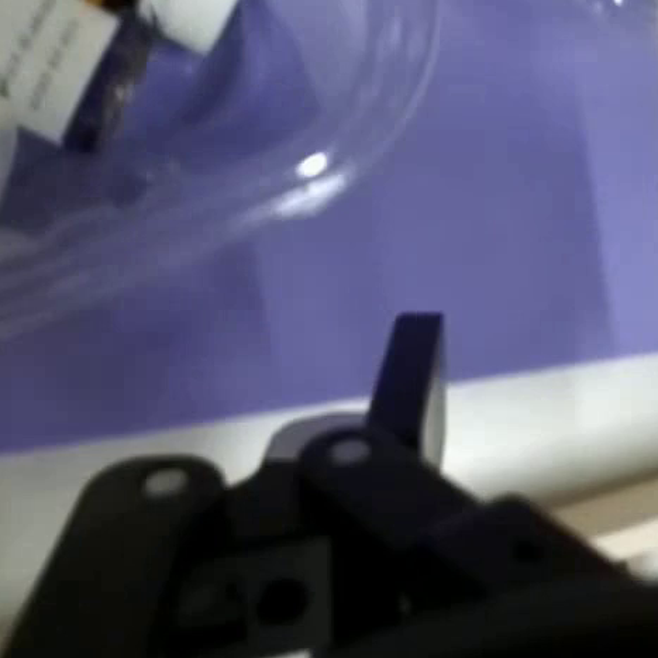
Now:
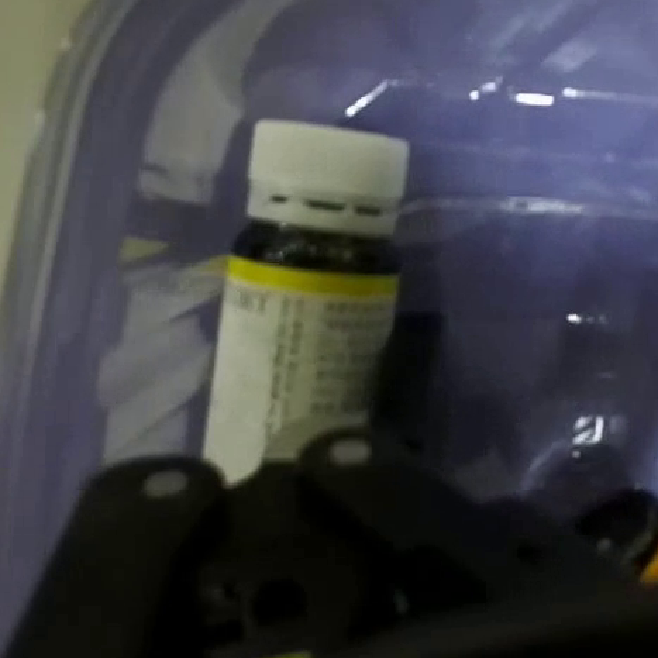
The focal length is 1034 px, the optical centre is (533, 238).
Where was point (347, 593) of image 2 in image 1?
on the gripper
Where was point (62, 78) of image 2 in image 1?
out of view
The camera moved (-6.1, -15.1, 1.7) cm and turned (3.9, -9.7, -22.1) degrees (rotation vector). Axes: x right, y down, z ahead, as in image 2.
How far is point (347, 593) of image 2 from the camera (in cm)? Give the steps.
Same point in image 1: it moves with the camera, so can't triangulate
Depth: about 11.5 cm
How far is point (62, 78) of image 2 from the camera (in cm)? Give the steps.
Same point in image 1: out of view, so can't triangulate
Depth: about 15.5 cm
